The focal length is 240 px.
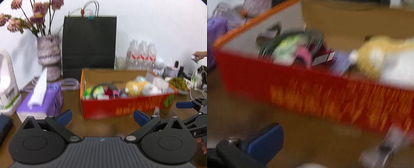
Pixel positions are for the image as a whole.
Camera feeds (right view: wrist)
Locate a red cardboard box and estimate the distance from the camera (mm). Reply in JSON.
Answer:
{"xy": [328, 91], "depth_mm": 224}

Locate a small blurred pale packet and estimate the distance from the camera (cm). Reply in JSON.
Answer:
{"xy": [382, 153], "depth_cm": 20.8}

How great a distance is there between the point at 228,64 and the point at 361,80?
0.549ft

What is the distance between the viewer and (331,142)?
23.3 centimetres

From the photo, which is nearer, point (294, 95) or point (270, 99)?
point (294, 95)

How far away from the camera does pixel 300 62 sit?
0.961ft

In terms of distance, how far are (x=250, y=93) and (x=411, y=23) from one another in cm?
27.7

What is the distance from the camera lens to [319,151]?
225mm

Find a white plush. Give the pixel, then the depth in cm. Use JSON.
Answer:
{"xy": [411, 69], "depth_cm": 20.7}

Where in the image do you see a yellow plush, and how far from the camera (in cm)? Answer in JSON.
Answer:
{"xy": [376, 50], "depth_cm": 28.0}

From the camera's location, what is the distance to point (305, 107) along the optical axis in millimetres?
254

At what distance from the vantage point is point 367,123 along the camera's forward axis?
0.227m

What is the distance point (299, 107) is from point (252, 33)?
14.8 cm

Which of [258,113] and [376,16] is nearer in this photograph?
[258,113]

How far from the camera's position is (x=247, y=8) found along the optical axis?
59.5cm

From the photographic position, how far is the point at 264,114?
0.911ft

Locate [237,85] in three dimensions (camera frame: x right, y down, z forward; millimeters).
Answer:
(-94, 3, 295)

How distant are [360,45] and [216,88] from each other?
9.90 inches

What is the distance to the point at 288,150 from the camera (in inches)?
9.07

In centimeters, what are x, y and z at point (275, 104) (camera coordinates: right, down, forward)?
(-4.2, 2.5, 27.8)

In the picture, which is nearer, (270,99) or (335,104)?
(335,104)
